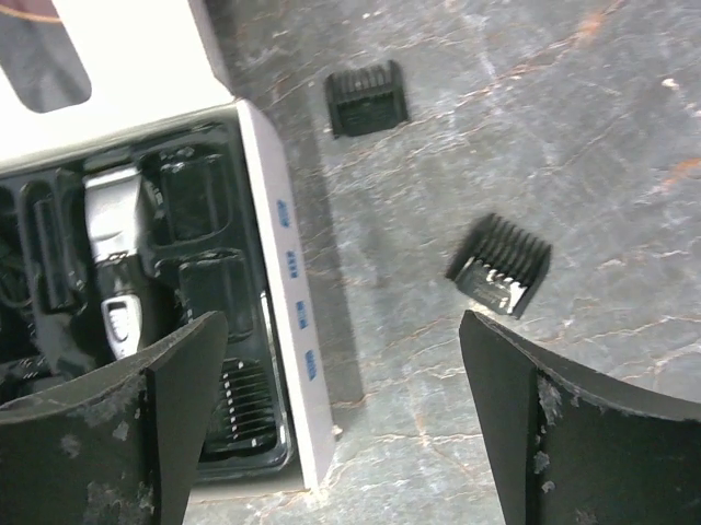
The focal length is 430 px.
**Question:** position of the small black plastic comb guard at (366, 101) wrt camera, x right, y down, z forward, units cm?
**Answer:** (1.1, -10.0, 26.2)

